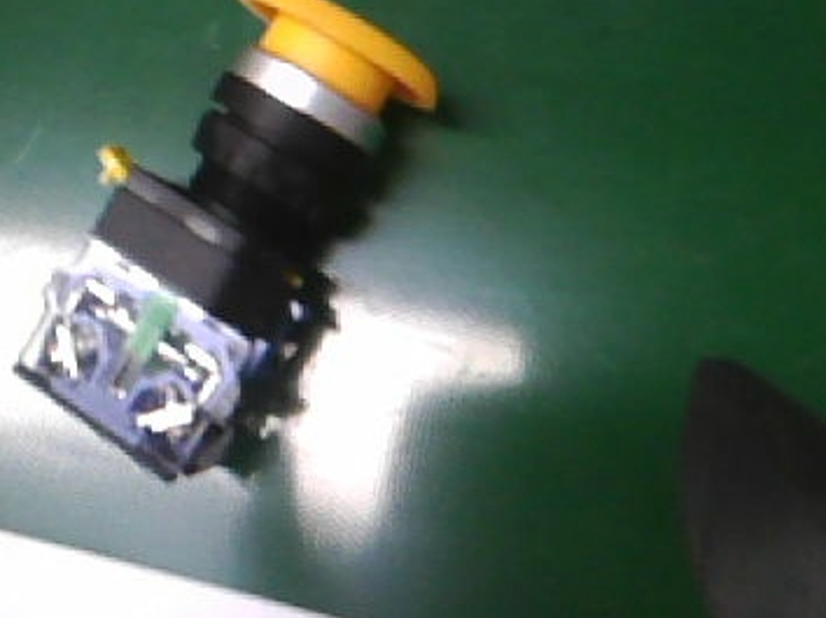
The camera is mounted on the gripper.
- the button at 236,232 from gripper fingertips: 66 millimeters
